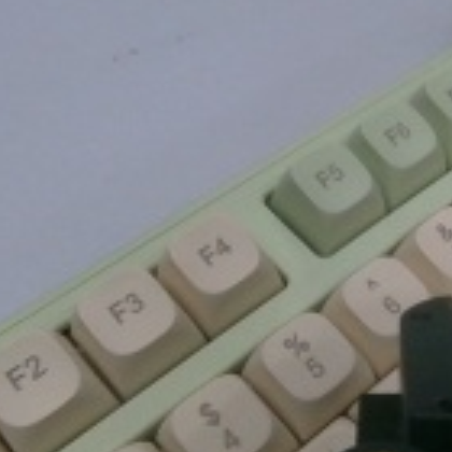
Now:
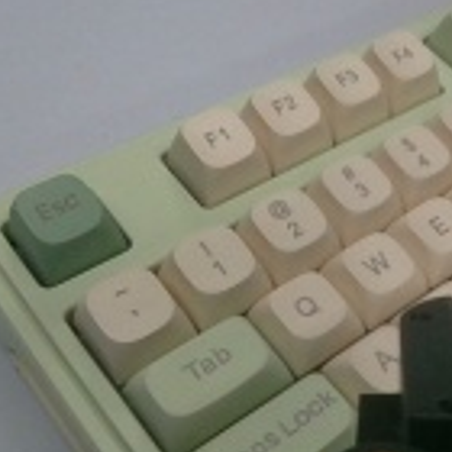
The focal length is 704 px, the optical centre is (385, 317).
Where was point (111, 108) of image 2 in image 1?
out of view
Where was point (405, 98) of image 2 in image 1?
[233, 314]
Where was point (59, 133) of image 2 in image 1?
out of view
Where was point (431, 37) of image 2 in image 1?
[282, 197]
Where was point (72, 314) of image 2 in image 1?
out of view
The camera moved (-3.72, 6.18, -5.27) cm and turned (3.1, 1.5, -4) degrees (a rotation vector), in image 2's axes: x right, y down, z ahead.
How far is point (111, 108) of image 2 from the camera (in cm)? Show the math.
In image 1: out of view, so can't triangulate
Estimated depth ≈ 21.6 cm
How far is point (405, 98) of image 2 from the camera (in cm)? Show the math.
In image 1: (233, 314)
Lens distortion: small
Without the rotation = (233, 314) rotated by (-3.1, -1.5, 4) degrees = (213, 341)
Parallax in y = 341 - 98 = 243 px
Pixels from centre = 341 - 317 = 24 px
Depth = (focal length × move down - pixels from centre × move ahead) / parallax = (704 × 6.18 - 24 × (-5.27)) / 243 = (4350.72 - (-126.48)) / 243 = 4477.2 / 243 = 18.4 cm
